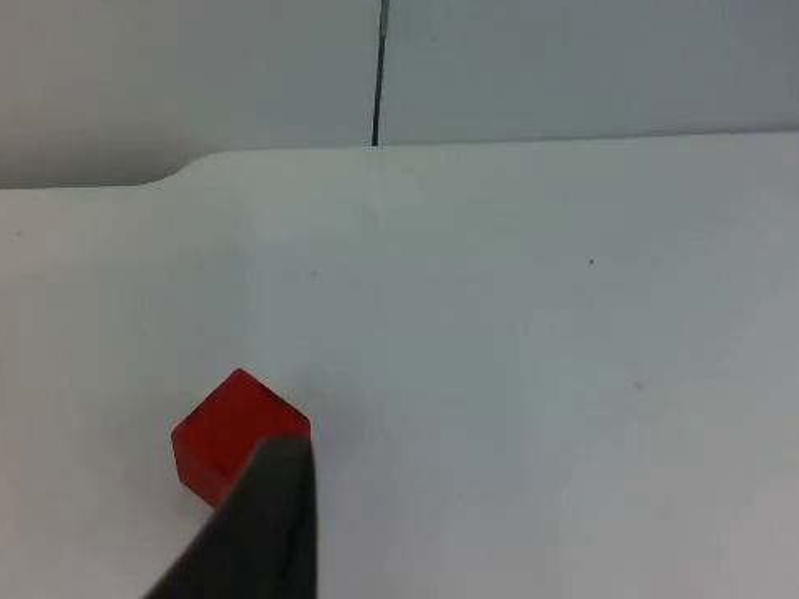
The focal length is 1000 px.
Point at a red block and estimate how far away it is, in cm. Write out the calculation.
Location: (242, 413)
Edges: (186, 486), (278, 397)
Apparent size = √((278 − 186)² + (486 − 397)²) = 128 px
Physical size ≈ 6.7 cm
Depth = focal length × physical size ÷ apparent size = 1000 × 6.7 ÷ 128 = 52.3 cm
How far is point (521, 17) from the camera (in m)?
0.617
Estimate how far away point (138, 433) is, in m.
0.539
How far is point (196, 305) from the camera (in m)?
0.601
